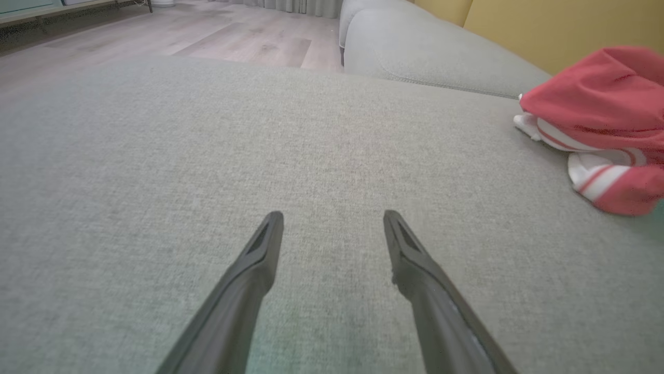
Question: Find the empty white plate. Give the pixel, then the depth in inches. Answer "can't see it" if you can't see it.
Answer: can't see it

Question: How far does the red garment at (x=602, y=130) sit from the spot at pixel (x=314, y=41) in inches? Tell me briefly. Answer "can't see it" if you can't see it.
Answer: Just about 89 inches.

